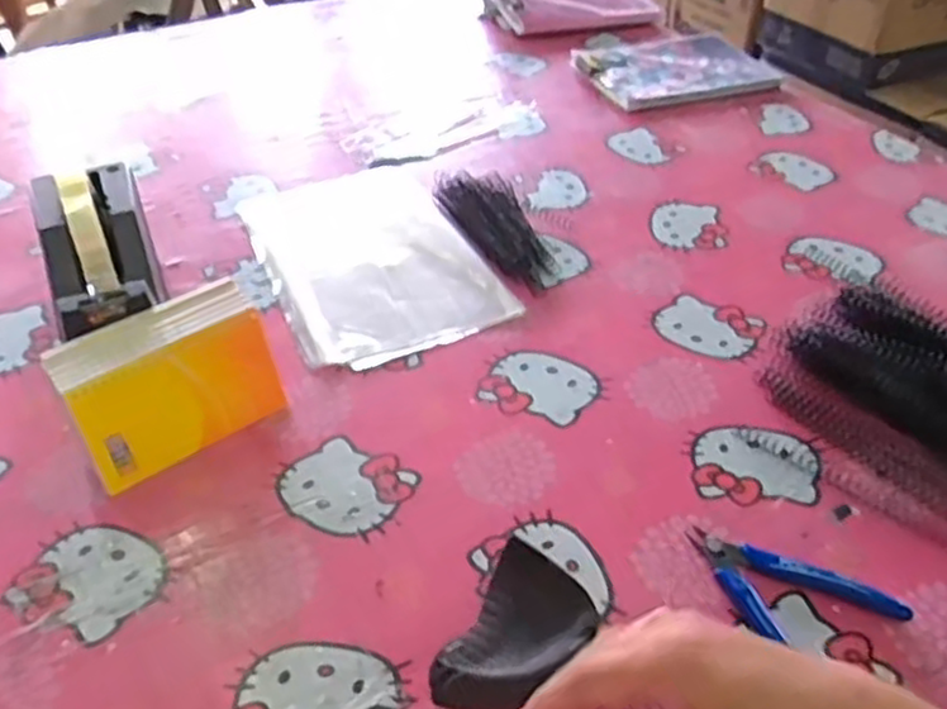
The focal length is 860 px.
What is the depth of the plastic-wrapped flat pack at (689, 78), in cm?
108.0
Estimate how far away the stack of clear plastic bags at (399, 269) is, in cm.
75.5
